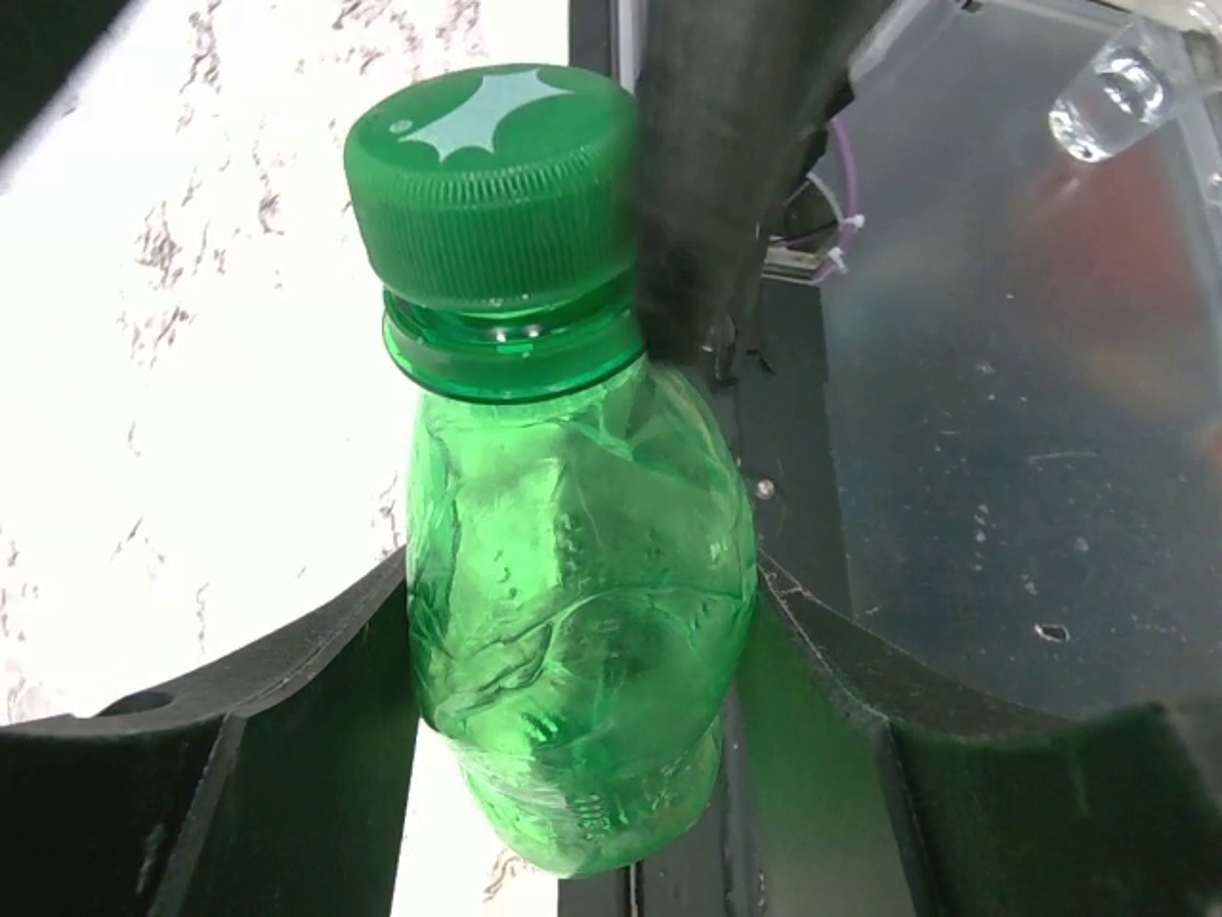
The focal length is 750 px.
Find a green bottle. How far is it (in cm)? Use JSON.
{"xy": [583, 539], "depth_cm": 9.3}
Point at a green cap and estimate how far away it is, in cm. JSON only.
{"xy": [489, 170], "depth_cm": 6.2}
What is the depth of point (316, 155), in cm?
40.4
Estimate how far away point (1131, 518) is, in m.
0.486
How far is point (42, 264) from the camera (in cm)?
34.5
